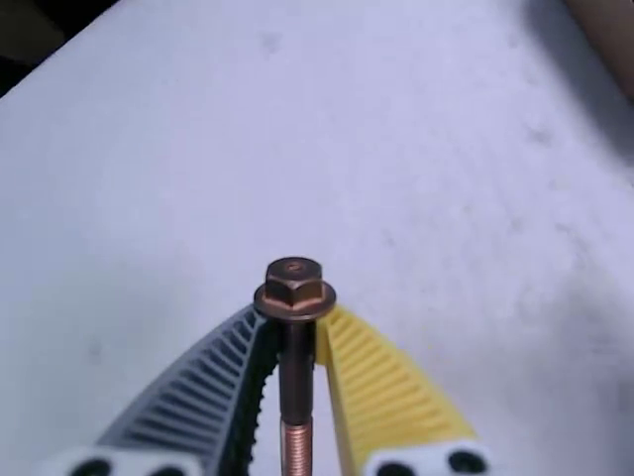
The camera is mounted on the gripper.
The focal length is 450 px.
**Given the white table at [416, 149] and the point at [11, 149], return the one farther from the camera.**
The point at [11, 149]

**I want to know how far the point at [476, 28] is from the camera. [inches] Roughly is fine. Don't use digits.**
Eleven inches

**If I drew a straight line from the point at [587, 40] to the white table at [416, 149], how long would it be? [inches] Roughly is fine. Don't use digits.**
Five inches

